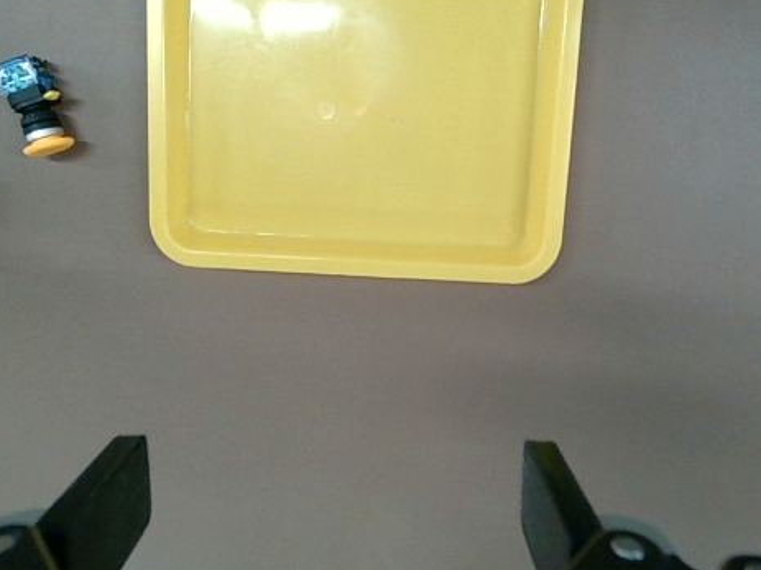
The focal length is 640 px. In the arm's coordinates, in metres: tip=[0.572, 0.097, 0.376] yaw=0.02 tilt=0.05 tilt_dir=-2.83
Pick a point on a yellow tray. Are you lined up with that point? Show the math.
Yellow tray: pixel (364, 89)
Going straight down, the gripper lands at: (387, 234)
Error right in the picture ≈ -0.017 m
Error up in the picture ≈ 0.121 m
Picture right, in the arm's axes = (cos(yaw), sin(yaw)) = (cos(0.02), sin(0.02)) = (1.000, 0.020)
Picture up, in the arm's axes = (-sin(yaw), cos(yaw)) = (-0.020, 1.000)
Move = error right × picture right + error up × picture up = -0.017 × (1.000, 0.020) + 0.121 × (-0.020, 1.000) = (-0.019, 0.121) m
Target = tip + move = (0.572, 0.097) + (-0.019, 0.121) = (0.553, 0.218) m
Length of the move = √((-0.019)² + 0.121²) = 0.122 m
Lined up (within 0.02 m)? 0.122 ≥ 0.02, so no
